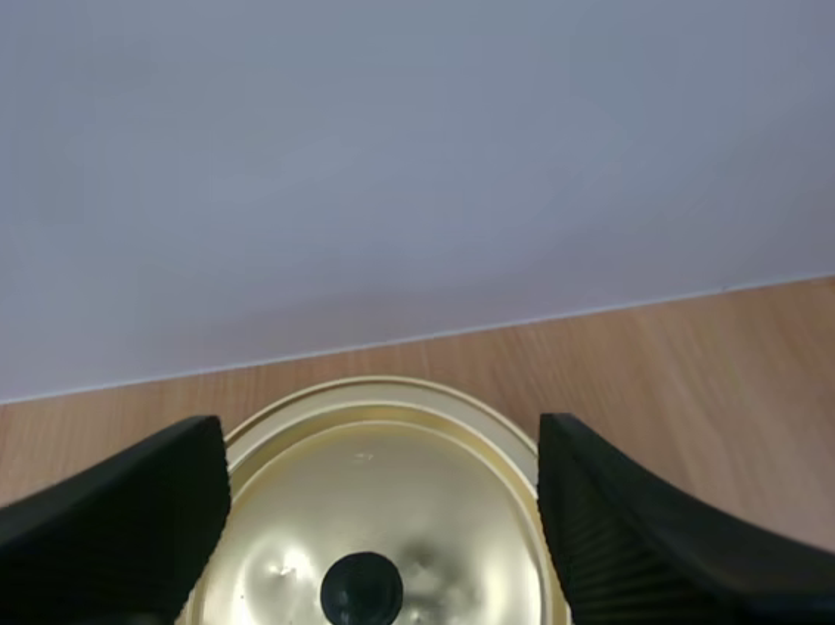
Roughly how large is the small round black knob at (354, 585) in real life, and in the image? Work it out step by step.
Real span ≈ 2.9 cm
Opposite edges: (333, 564), (391, 622)
Span in the image = √((391 - 333)² + (622 - 564)²) = 82 px
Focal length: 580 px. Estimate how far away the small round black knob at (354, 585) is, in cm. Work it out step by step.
Depth = focal length × real span / span in the image = 580 × 2.9 / 82 = 20.5 cm
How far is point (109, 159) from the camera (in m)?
0.183
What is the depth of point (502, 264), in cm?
28.4
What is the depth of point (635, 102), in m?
0.201
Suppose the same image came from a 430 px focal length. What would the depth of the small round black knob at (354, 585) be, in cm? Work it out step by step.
Depth = focal length × real span / span in the image = 430 × 2.9 / 82 = 15.2 cm
